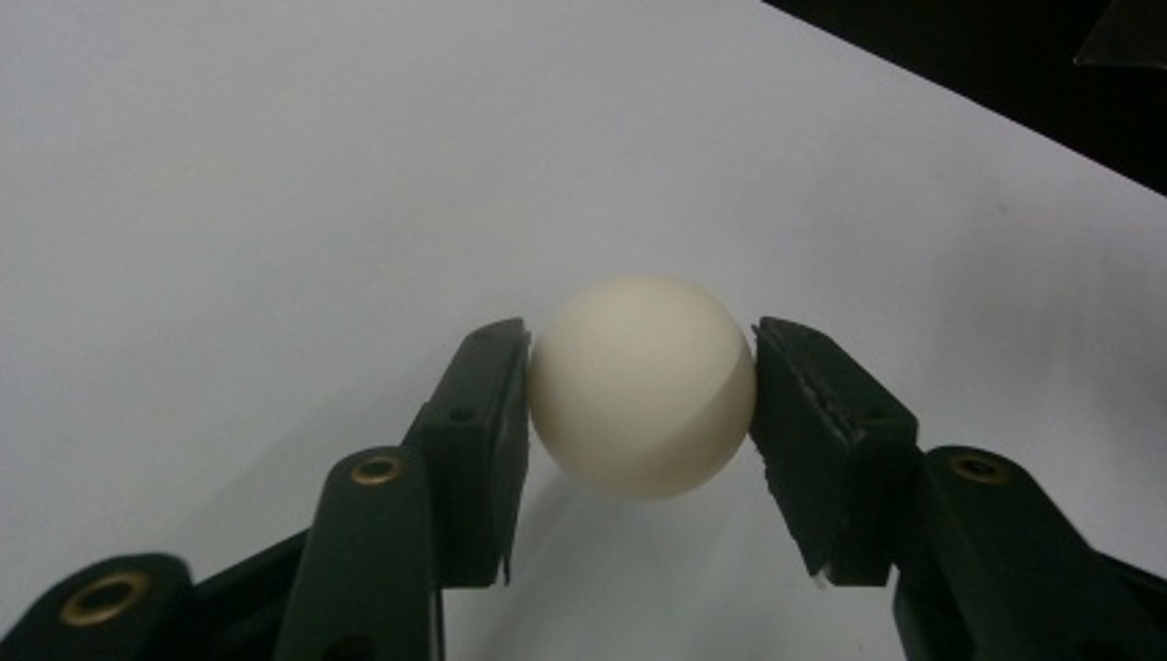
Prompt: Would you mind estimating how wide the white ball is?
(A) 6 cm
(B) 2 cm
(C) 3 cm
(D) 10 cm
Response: C

